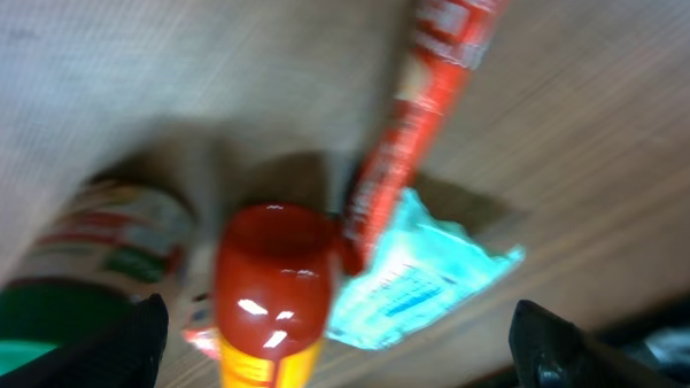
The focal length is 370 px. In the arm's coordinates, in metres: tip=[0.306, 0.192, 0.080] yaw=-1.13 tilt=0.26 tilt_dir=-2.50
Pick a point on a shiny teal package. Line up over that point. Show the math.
Shiny teal package: pixel (432, 269)
Going straight down, the gripper lands at: (328, 127)
Error right in the image ≈ 0.048 m
Error up in the image ≈ -0.062 m
Image right, in the arm's axes = (cos(yaw), sin(yaw)) = (cos(-1.13), sin(-1.13)) = (0.427, -0.904)
Image up, in the arm's axes = (-sin(yaw), cos(yaw)) = (0.904, 0.427)
Move = error right × image right + error up × image up = 0.048 × (0.427, -0.904) + (-0.062) × (0.904, 0.427) = (-0.036, -0.070) m
New position = tip + move = (0.306, 0.192) + (-0.036, -0.070) = (0.270, 0.122) m
Length of the move = √((-0.036)² + (-0.070)²) = 0.079 m
Lined up before the move (within 0.02 m)? 0.079 ≥ 0.02, so no
